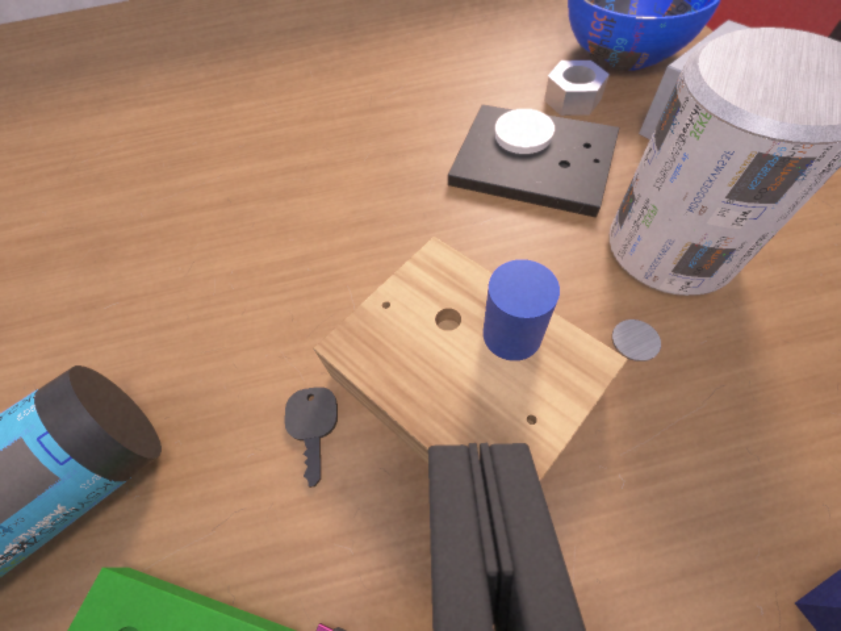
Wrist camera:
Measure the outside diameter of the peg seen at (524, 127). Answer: about 0.04 m
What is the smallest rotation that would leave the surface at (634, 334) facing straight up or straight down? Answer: about 0°
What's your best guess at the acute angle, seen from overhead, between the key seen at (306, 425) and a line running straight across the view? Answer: about 82°
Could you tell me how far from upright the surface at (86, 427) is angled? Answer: about 56°
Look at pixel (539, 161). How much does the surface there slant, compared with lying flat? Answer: about 0°
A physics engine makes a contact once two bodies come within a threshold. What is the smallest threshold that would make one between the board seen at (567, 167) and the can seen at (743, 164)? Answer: about 0.01 m
